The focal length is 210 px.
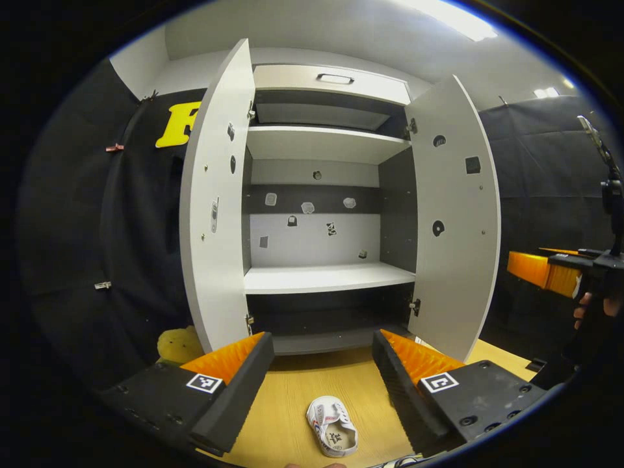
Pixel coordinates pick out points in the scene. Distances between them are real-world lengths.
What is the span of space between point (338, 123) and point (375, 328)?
83.9 cm

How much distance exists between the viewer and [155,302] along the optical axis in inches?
27.50

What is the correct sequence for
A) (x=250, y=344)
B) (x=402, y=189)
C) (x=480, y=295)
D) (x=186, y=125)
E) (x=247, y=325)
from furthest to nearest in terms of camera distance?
(x=186, y=125) > (x=402, y=189) > (x=247, y=325) > (x=480, y=295) > (x=250, y=344)

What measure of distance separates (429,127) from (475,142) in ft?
0.581

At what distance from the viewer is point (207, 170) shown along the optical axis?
243 mm

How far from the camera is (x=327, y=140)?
1.849 feet

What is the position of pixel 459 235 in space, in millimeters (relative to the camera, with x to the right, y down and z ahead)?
(305, 3, 351)

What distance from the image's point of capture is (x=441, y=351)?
13.53 inches

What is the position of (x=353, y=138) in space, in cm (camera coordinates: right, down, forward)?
(11.9, -31.9, 54.4)

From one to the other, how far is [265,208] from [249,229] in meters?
0.099

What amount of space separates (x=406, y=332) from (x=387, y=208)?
48.2cm

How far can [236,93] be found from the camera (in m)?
0.292

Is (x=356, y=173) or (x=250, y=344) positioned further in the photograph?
(x=356, y=173)

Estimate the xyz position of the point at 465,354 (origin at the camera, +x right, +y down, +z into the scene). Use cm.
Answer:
(31.5, 28.6, 26.9)

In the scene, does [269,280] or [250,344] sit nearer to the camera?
[250,344]

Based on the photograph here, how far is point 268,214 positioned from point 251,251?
16.1cm

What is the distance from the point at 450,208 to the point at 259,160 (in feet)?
2.164

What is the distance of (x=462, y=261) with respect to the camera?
1.118 ft

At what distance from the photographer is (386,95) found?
47.9 centimetres

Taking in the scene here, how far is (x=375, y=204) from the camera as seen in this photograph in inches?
30.63

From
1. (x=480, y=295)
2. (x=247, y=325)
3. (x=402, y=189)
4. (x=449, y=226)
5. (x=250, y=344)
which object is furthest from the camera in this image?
(x=402, y=189)

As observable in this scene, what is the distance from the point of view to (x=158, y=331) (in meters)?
0.690

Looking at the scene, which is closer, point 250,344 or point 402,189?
point 250,344
